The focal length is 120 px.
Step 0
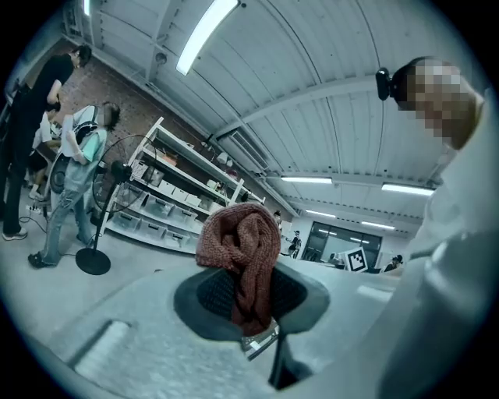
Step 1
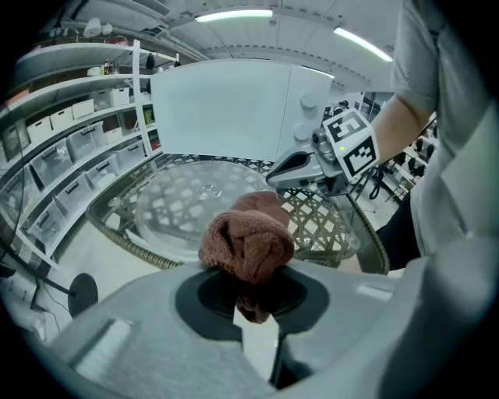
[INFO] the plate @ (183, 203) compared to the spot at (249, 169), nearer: the plate @ (183, 203)
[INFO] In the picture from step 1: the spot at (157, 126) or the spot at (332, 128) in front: the spot at (332, 128)
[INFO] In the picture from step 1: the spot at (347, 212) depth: 0.23m
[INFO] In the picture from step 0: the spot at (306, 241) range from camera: 5.25m
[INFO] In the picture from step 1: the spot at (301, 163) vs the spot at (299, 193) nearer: the spot at (301, 163)
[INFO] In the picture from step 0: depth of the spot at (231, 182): 2.67m
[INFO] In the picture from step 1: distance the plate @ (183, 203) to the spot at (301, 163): 0.24m
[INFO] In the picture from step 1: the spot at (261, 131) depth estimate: 0.27m
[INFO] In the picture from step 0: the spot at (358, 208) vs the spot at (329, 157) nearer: the spot at (329, 157)
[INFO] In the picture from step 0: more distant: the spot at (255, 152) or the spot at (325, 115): the spot at (255, 152)
